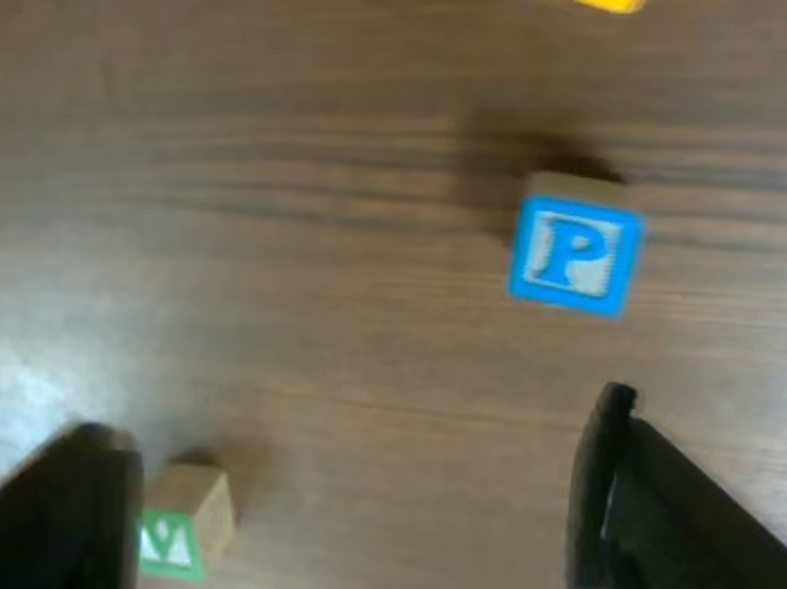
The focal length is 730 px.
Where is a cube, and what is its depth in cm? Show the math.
Location: (579, 234)
Edge pixels: (517, 230), (638, 255)
Apparent size = sqrt((638 - 517)**2 + (255 - 230)**2) = 124 px
True size ~ 3.2 cm
Depth = focal length * true size / apparent size = 730 * 3.2 / 124 = 18.8 cm
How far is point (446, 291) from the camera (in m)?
0.25
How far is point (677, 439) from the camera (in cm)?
23.5
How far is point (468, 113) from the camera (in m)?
0.23
